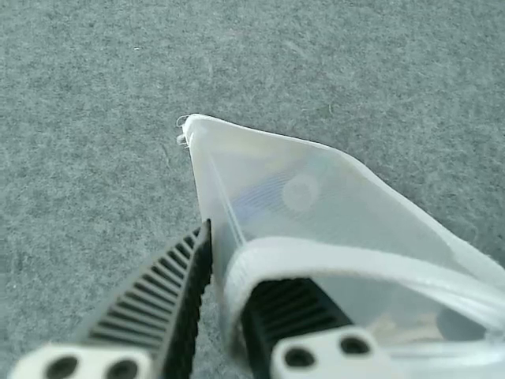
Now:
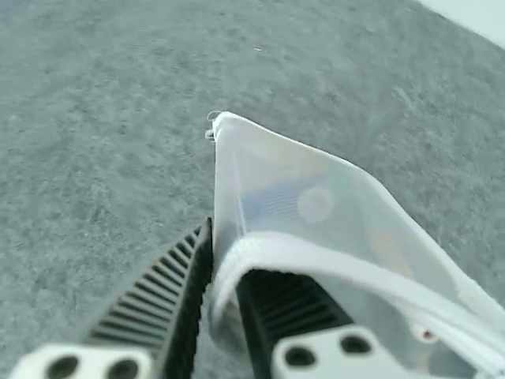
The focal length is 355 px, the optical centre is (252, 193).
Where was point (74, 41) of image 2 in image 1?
out of view
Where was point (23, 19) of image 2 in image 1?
out of view
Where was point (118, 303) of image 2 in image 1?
on the gripper
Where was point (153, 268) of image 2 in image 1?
on the gripper
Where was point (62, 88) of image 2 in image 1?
out of view
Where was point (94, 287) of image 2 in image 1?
[44, 338]
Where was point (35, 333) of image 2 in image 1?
out of view
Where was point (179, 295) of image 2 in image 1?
on the gripper
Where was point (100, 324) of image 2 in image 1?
on the gripper
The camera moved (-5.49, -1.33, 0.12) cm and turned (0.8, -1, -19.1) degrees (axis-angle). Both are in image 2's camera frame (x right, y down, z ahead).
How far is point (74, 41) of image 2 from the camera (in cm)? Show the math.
In image 1: out of view, so can't triangulate
Estimated depth ≈ 28.7 cm
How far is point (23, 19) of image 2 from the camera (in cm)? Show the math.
In image 1: out of view, so can't triangulate
Estimated depth ≈ 28.6 cm
